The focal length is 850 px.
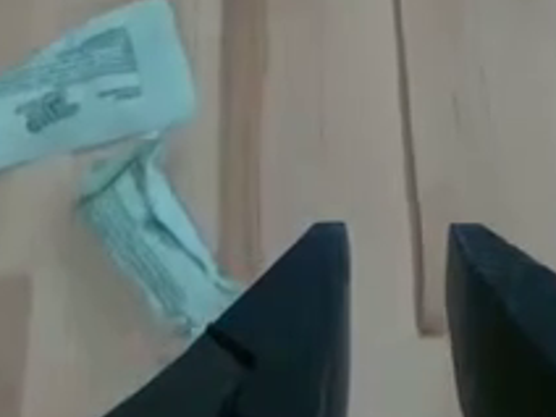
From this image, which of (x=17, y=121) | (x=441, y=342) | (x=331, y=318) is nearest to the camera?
(x=331, y=318)

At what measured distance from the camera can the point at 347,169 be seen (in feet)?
0.646

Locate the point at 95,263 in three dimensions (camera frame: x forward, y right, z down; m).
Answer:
(0.201, -0.041, 0.012)

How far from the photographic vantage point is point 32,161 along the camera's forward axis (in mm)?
211

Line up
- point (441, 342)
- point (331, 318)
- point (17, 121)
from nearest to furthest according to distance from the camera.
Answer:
1. point (331, 318)
2. point (441, 342)
3. point (17, 121)

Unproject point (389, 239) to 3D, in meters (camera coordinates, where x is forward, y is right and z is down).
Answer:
(0.191, 0.025, 0.007)

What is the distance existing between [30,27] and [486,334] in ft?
0.559

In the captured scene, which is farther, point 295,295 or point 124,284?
point 124,284

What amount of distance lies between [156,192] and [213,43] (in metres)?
0.043

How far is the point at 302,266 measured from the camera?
92 millimetres

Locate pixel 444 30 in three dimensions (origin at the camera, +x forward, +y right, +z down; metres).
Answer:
(0.203, 0.041, -0.043)

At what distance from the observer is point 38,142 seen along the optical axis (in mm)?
210

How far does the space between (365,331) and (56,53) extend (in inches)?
4.06

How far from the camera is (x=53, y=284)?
20.1 centimetres

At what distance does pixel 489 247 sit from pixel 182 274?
0.100 m

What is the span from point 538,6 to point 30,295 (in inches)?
5.42

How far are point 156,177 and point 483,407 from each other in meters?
0.120

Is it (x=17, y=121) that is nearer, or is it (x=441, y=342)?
(x=441, y=342)

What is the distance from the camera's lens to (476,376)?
0.094 metres

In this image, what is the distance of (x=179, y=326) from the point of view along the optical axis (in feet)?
0.621

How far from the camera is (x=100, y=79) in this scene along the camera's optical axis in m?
0.210

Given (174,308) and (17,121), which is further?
(17,121)

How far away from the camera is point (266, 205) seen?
19.8 cm
